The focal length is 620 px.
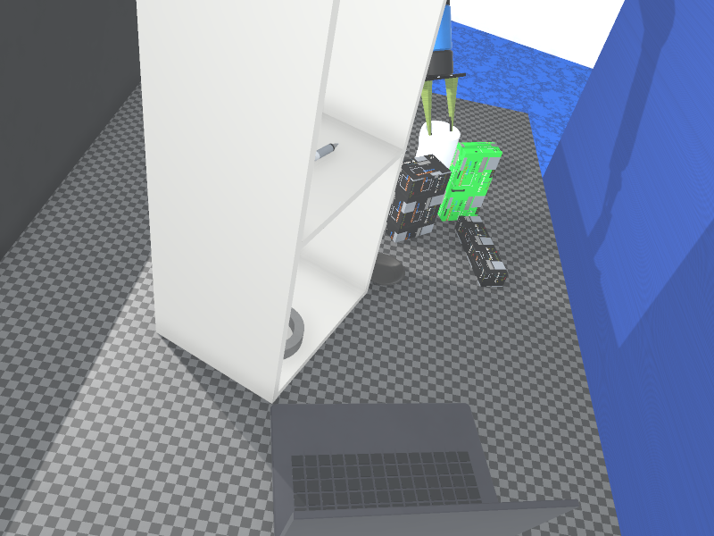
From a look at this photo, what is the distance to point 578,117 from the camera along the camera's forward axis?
1745mm

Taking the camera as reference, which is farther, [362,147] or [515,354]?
[515,354]

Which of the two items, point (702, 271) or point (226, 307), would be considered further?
point (702, 271)

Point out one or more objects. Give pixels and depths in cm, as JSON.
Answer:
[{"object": "laptop", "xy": [389, 473], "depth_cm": 88.0}, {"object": "box", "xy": [469, 179], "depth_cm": 128.8}, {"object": "bowl", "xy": [387, 271], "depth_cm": 120.0}]

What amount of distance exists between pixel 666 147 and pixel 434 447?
769 millimetres

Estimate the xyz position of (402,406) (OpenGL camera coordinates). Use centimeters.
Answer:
(7.1, -21.5, -96.8)

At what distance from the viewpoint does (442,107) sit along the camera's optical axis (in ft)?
5.69

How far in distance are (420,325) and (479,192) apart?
366 millimetres

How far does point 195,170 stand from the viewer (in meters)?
0.74

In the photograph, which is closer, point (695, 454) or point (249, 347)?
point (249, 347)

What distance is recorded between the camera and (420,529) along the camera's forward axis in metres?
0.73

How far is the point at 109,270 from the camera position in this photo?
3.542 ft

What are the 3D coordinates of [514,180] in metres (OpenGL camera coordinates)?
(0.386, 0.215, -1.528)

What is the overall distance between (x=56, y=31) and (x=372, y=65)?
596 millimetres

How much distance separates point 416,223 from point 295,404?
490 millimetres

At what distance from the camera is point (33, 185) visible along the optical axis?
1.11m

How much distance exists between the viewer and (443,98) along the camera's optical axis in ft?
5.82

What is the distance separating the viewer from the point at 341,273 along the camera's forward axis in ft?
3.75
